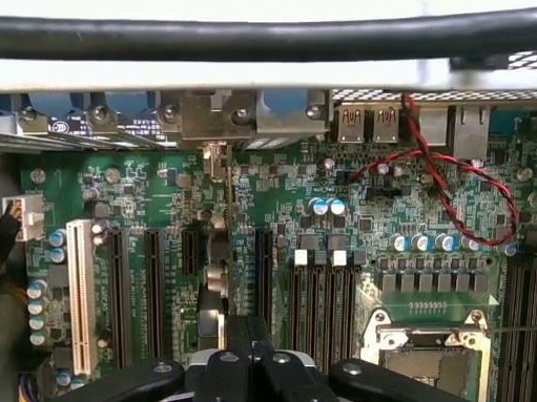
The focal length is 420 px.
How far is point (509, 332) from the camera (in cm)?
23.5
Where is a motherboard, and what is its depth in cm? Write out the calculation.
Position in the image: (166, 241)
Edge pixels: (27, 259), (528, 259)
Size in the image = 528 - 27 = 501 px
Physical size ~ 27.7 cm
Depth = focal length * physical size / size in the image = 420 * 27.7 / 501 = 23.2 cm
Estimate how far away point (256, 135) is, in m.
0.12
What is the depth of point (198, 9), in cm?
7.3
